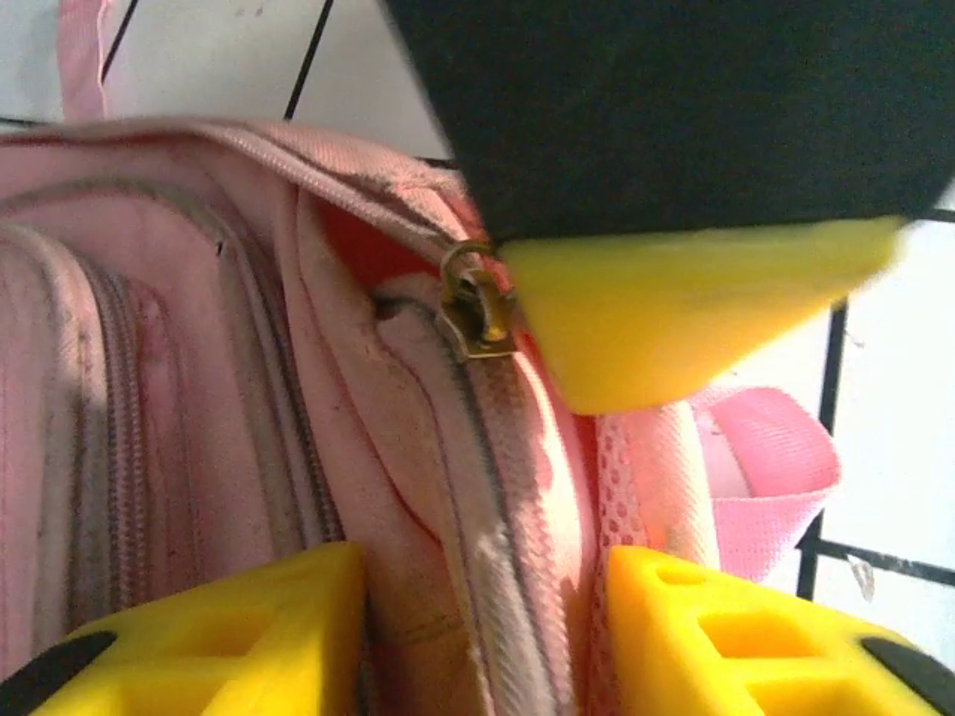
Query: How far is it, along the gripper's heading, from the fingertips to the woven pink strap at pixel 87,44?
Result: Around 23 centimeters.
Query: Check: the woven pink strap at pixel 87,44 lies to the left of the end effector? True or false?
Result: True.
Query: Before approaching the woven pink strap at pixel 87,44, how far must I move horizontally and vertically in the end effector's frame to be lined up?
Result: Left 18 centimeters, up 8 centimeters.
